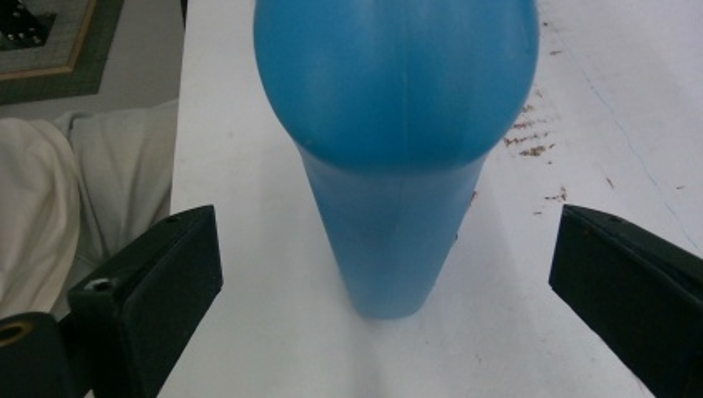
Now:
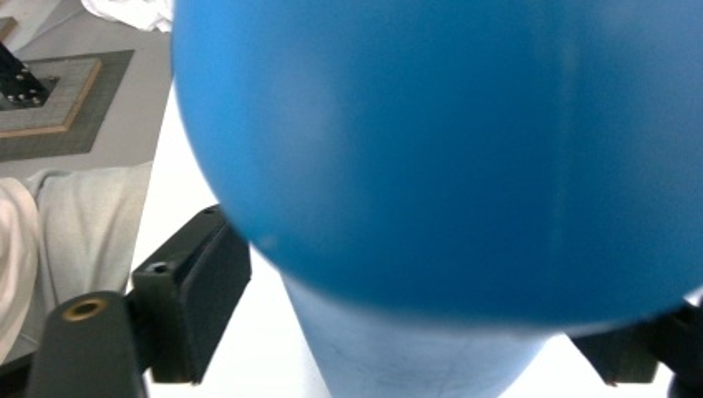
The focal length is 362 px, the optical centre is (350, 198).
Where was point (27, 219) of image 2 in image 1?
[65, 158]
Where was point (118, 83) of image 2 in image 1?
[117, 20]
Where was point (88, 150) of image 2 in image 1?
[96, 90]
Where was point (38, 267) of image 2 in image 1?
[81, 199]
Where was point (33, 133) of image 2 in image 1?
[39, 74]
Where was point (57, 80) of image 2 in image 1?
[54, 17]
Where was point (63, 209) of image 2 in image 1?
[94, 149]
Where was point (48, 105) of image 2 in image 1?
[49, 44]
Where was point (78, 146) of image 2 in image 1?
[86, 87]
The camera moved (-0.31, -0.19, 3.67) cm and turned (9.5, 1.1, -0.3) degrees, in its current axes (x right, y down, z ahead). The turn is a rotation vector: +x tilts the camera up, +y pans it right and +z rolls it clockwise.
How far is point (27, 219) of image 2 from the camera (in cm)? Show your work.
Same point in image 1: (65, 158)
Lens distortion: small
With the camera's turn undone = (65, 158) rotated by (-9.5, -1.1, 0.3) degrees = (55, 217)
Parallax in x = 55 - 27 = 28 px
Pixels from centre = 55 - 350 = -295 px
Depth = (focal length × move right - pixels from centre × move ahead) / parallax = (362 × (-0.31) - (-295) × 3.67) / 28 = (-112.22 - (-1082.65)) / 28 = 970.43 / 28 = 34.7 cm
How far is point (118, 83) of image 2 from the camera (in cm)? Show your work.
Same point in image 1: (117, 20)
Lens distortion: small
With the camera's turn undone = (117, 20) rotated by (-9.5, -1.1, 0.3) degrees = (123, 87)
Parallax in x = 123 - 118 = 5 px, too small to triangulate
Depth ≈ 133.9 cm
